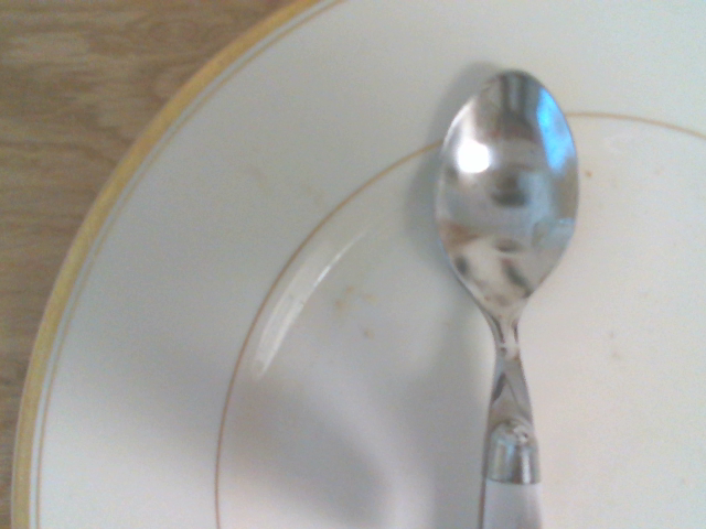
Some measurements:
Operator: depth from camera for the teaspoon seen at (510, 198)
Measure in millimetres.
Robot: 160 millimeters, roughly.
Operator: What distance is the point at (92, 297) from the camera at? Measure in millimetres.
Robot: Maybe 164 millimeters.
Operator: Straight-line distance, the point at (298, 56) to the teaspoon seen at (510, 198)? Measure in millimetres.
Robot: Close to 64 millimeters.
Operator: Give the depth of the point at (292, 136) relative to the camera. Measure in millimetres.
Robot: Roughly 167 millimeters.
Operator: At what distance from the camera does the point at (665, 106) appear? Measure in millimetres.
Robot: Close to 166 millimeters.
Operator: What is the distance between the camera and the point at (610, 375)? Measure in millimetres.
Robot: It's 162 millimeters away.
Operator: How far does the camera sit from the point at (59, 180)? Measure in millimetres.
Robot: I'd estimate 172 millimeters.
